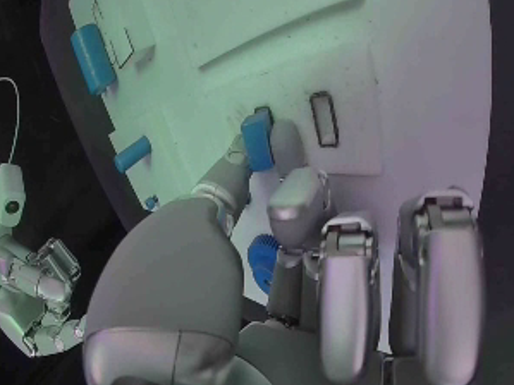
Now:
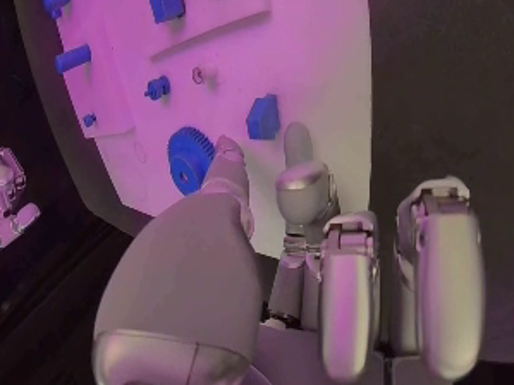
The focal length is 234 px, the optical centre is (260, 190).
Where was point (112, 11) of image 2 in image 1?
[174, 108]
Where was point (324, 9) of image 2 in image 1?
[437, 179]
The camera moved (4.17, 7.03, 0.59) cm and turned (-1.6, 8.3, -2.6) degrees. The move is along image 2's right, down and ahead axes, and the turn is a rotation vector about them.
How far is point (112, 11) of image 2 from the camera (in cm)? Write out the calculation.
Same point in image 1: (174, 108)
Lens distortion: too large to triangulate
Depth by eye ≈ 17.0 cm
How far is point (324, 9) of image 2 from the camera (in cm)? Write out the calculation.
Same point in image 1: (437, 179)
Lens distortion: too large to triangulate
Depth by eye ≈ 10.3 cm
